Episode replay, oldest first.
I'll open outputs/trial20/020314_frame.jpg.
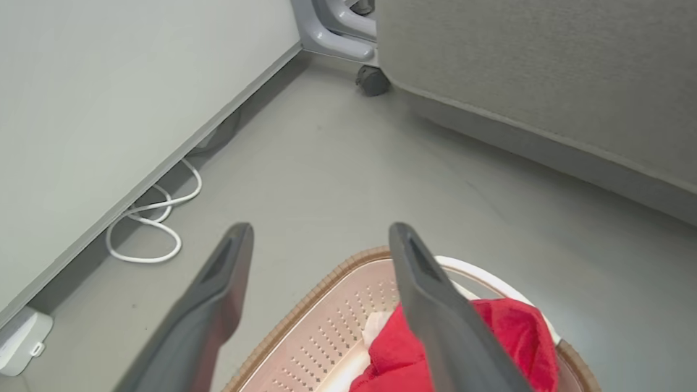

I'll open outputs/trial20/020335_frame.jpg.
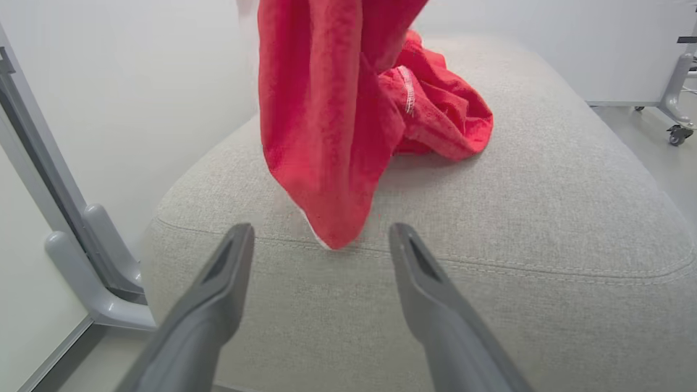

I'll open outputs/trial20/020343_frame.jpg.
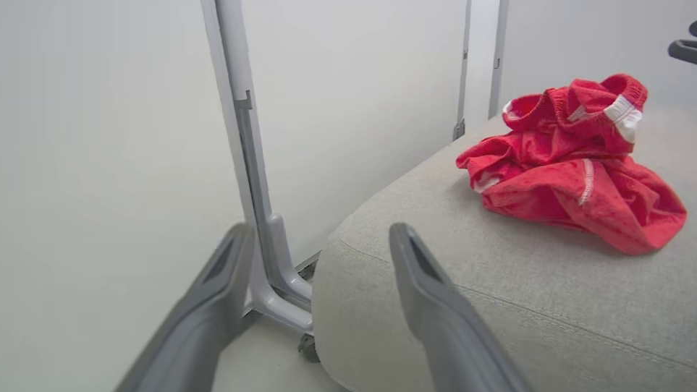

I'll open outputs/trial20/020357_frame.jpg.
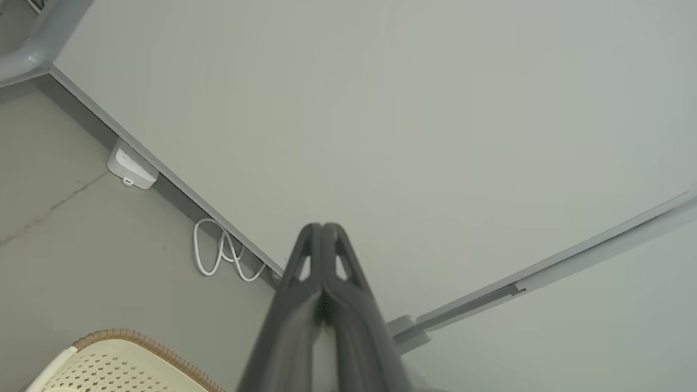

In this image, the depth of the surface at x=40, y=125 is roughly 61.1 cm.
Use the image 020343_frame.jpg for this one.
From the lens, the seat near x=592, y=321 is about 30.3 cm away.
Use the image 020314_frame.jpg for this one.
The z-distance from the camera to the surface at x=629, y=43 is 30.0 cm.
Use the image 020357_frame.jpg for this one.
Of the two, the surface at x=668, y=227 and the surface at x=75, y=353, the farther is the surface at x=668, y=227.
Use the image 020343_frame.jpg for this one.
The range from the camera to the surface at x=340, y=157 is 91.2 cm.
